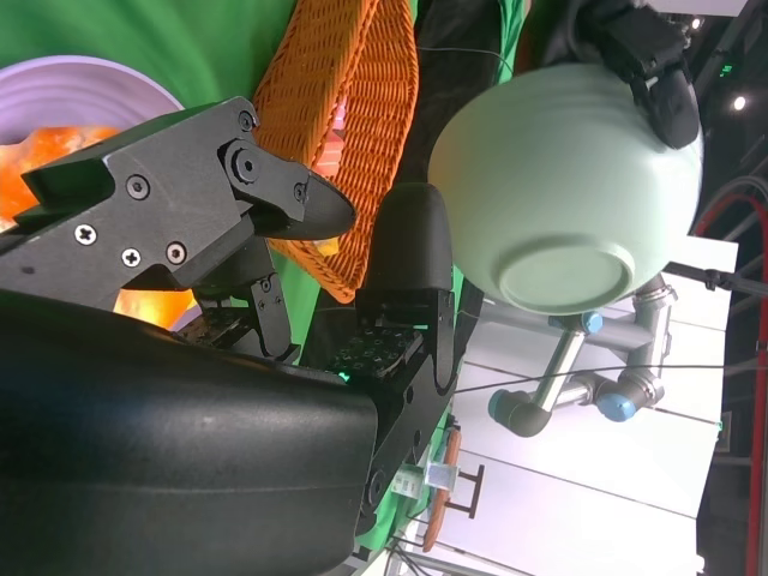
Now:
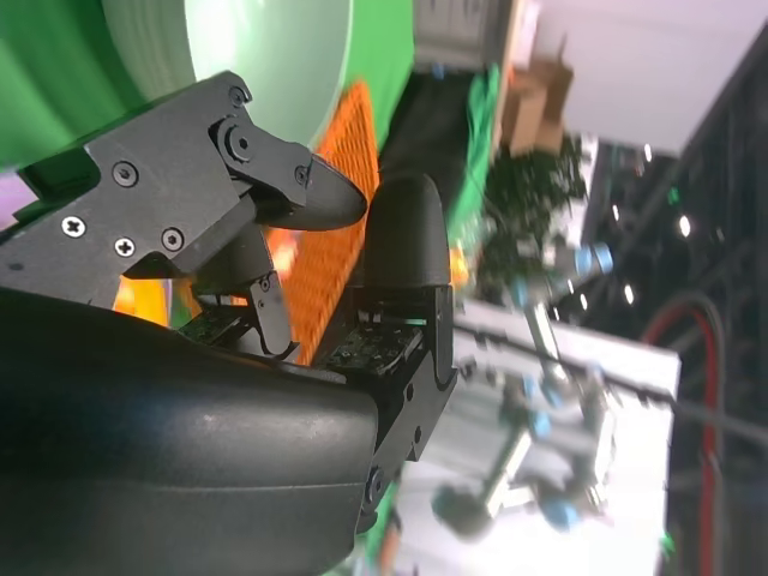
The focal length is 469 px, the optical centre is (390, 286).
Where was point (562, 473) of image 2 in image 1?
[615, 368]
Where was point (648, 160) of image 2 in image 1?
[695, 27]
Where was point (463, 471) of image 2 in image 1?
[517, 373]
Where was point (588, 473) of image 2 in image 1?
[642, 366]
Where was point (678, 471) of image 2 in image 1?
[734, 360]
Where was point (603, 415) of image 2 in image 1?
[656, 311]
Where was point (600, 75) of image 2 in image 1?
out of view
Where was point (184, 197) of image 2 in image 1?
moved
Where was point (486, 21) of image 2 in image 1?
out of view
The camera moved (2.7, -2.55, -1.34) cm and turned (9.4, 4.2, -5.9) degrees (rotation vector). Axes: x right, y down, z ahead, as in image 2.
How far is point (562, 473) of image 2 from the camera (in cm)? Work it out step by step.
Match in image 1: (615, 368)
Lens distortion: small
Corrected for the turn = (615, 368) rotated by (-9.4, -4.2, 5.9) degrees = (570, 468)
Shift in x = 570 - 562 = 8 px, too small to triangulate
Depth by eye ≈ 169.0 cm
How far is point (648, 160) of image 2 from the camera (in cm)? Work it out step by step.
Match in image 1: (695, 27)
Lens distortion: small
Corrected for the turn = (695, 27) rotated by (-9.4, -4.2, 5.9) degrees = (649, 155)
Shift in y = 155 - 160 = -5 px, too small to triangulate
Depth by eye ≈ 551.8 cm
